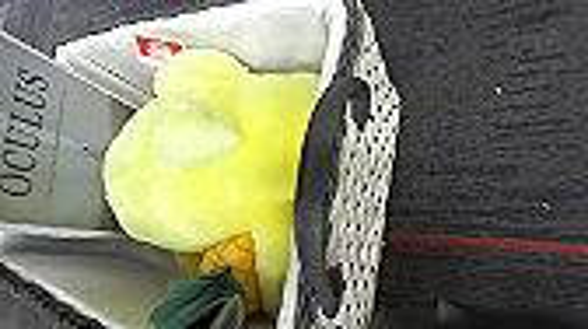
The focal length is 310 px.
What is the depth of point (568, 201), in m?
0.26
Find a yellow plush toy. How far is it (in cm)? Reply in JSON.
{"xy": [201, 162], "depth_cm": 22.6}
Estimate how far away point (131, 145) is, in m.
0.25
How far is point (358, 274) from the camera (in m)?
0.24
